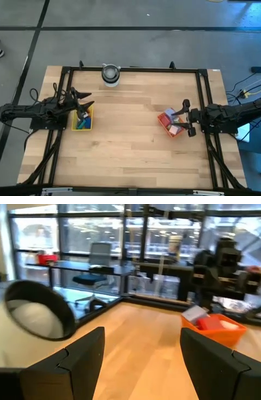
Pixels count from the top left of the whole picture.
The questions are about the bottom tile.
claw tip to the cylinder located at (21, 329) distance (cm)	16.7
